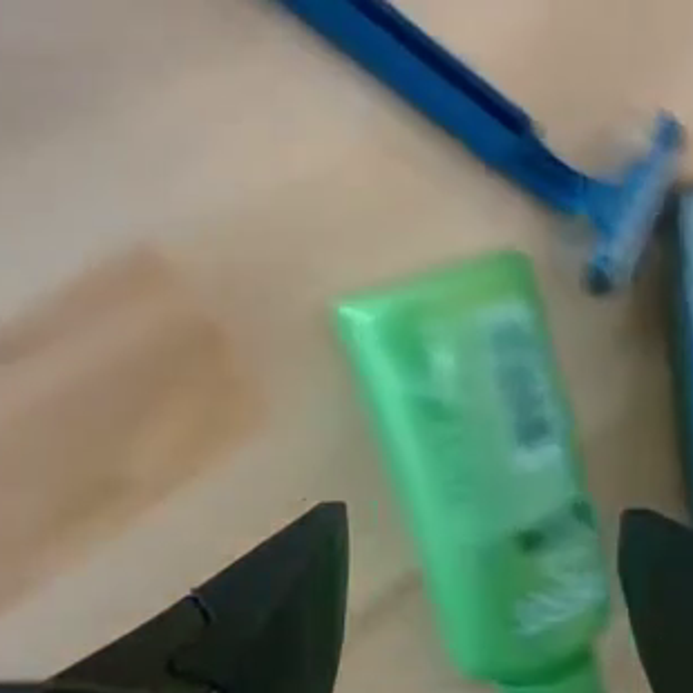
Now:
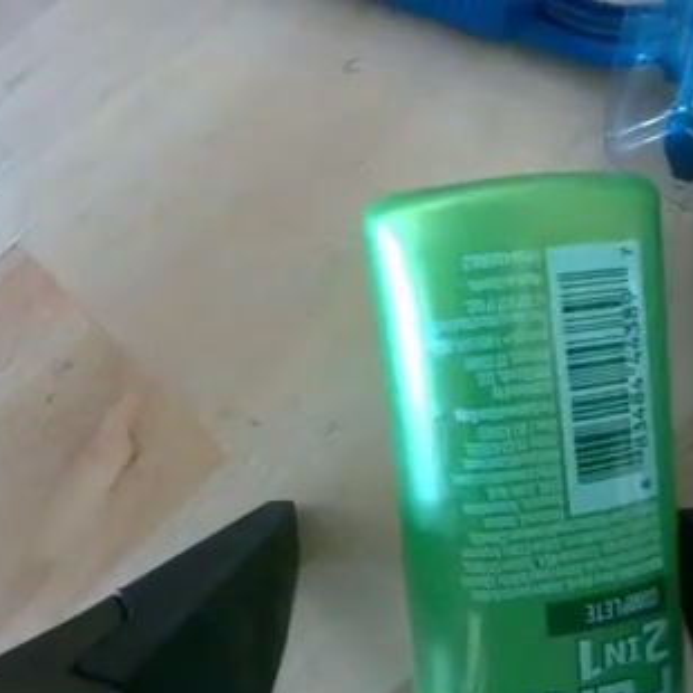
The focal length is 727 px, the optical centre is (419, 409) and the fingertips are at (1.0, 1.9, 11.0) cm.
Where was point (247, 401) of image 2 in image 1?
[294, 375]
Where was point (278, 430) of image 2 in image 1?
[313, 399]
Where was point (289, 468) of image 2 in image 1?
[320, 428]
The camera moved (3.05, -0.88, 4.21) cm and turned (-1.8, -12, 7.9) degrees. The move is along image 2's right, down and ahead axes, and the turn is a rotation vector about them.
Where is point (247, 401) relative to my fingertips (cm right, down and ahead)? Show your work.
In image 1: (294, 375)
Lens distortion: small
With the camera's turn undone = (294, 375) rotated by (1.8, 12, -7.9) degrees = (442, 360)
Shift in x = 442 − 247 = 195 px
Pixels from centre = 442 − 419 = 23 px
Depth = (focal length × move right − pixels from centre × move ahead) / shift = (727 × 3.05 − 23 × 4.21) / 195 = (2217.35 − 96.83) / 195 = 2120.52 / 195 = 10.9 cm
Right of the camera = (x − centre x) × depth / focal length = (247 − 419) × 10.9 / 727 = -2.6 cm
Down from the camera = (y − centre y) × depth / focal length = (401 − 409) × 10.9 / 727 = -0.1 cm
From the fingertips = (right, down, depth) − fingertips = (-2.6, -0.1, 10.9) − (1.0, 1.9, 11.0) = (-3.6, -2.0, -0.1) cm
Would the fingertips close on that exact spot? no
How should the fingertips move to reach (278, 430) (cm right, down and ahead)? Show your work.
In image 1: (313, 399)
Lens distortion: small
With the camera's turn undone = (313, 399) rotated by (1.8, 12, -7.9) degrees = (464, 380)
Shift in x = 464 − 278 = 186 px
Pixels from centre = 464 − 419 = 45 px
Depth = (focal length × move right − pixels from centre × move ahead) / shift = (727 × 3.05 − 45 × 4.21) / 186 = (2217.35 − 189.45) / 186 = 2027.9 / 186 = 10.9 cm
Right of the camera = (x − centre x) × depth / focal length = (278 − 419) × 10.9 / 727 = -2.1 cm
Down from the camera = (y − centre y) × depth / focal length = (430 − 409) × 10.9 / 727 = 0.3 cm
From the fingertips = (right, down, depth) − fingertips = (-2.1, 0.3, 10.9) − (1.0, 1.9, 11.0) = (-3.1, -1.6, -0.1) cm
Would the fingertips close on that exact spot? maybe
